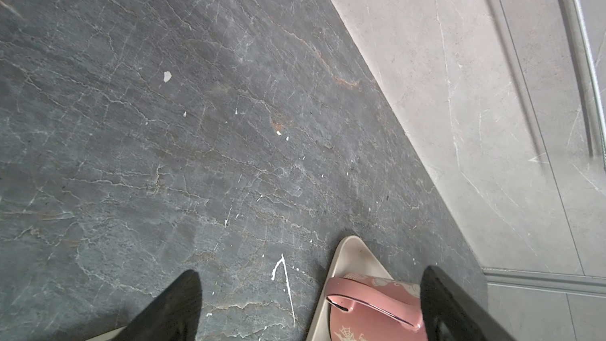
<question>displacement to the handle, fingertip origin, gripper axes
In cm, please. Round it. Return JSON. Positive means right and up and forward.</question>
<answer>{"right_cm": 3, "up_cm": -17, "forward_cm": 11}</answer>
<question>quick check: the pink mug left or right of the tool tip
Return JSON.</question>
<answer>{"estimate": "right"}</answer>
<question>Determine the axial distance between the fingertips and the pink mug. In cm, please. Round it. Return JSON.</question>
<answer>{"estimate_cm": 10}</answer>
